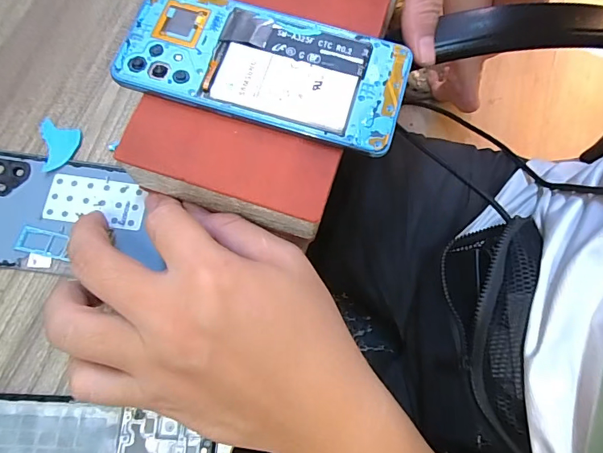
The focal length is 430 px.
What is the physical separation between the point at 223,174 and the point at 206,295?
0.242ft

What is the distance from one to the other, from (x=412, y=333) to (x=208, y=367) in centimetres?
26.1

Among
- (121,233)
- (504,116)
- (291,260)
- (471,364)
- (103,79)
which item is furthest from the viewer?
(504,116)

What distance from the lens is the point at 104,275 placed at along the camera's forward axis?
0.618ft

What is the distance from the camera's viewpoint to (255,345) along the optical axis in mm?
186

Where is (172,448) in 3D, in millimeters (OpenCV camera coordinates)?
(-66, 114, 219)

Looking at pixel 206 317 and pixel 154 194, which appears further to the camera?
pixel 154 194

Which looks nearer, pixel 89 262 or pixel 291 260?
pixel 89 262

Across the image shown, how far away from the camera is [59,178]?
0.263 meters

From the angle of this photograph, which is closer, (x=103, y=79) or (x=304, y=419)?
(x=304, y=419)

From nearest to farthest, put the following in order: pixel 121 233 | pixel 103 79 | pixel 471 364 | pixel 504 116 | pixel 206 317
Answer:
pixel 206 317, pixel 121 233, pixel 103 79, pixel 471 364, pixel 504 116

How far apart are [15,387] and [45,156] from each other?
0.136 metres

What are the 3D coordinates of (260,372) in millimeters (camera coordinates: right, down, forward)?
(-18, 64, 187)

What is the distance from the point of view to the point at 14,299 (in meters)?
0.242

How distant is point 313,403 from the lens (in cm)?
18.9

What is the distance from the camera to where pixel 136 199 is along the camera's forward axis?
0.261 m

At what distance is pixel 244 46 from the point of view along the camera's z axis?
24.1cm

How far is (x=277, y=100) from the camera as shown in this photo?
9.16 inches

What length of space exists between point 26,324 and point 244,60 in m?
0.191

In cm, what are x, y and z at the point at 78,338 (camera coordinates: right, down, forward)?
(-9.3, 4.7, 17.8)

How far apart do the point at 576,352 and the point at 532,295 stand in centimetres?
4.4

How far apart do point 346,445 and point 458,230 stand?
27.6 centimetres

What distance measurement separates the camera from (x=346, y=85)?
237 mm
